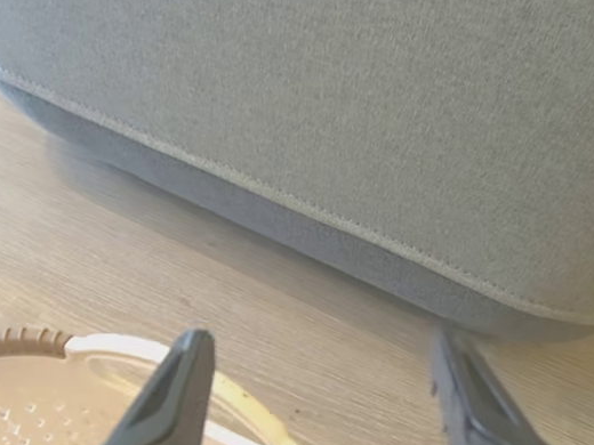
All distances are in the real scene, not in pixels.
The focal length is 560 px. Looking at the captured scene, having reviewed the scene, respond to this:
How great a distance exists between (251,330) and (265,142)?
0.17 m

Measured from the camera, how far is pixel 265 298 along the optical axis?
0.47m

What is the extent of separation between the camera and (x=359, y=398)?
1.365 ft

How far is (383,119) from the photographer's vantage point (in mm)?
305

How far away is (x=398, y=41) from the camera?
0.911 ft

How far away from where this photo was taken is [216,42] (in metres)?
0.33

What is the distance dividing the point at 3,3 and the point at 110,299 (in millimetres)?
220

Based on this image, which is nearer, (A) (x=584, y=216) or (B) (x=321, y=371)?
(A) (x=584, y=216)

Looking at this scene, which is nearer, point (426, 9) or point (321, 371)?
point (426, 9)

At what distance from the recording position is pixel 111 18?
1.169 ft

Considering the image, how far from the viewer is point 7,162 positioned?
0.56m

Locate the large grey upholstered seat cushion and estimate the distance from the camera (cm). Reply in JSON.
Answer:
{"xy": [388, 79], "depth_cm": 29.1}

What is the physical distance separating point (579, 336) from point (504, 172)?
160 mm

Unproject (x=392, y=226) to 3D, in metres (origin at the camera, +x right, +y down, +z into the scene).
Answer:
(0.059, 0.003, 0.351)

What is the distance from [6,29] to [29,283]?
19.1 centimetres

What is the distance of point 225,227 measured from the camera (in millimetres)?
524

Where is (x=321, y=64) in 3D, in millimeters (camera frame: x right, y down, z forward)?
(13, -82, 304)
